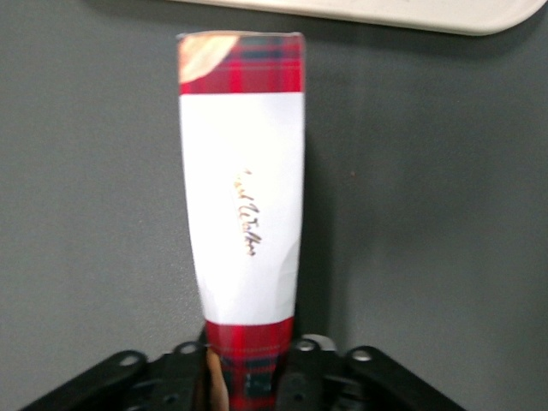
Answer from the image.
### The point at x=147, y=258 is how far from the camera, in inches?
7.6

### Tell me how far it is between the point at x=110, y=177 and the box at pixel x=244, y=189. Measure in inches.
4.7

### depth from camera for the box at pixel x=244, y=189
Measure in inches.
4.2

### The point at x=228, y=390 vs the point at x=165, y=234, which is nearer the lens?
point at x=228, y=390

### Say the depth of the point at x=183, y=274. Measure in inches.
7.6

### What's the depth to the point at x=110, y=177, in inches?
7.5

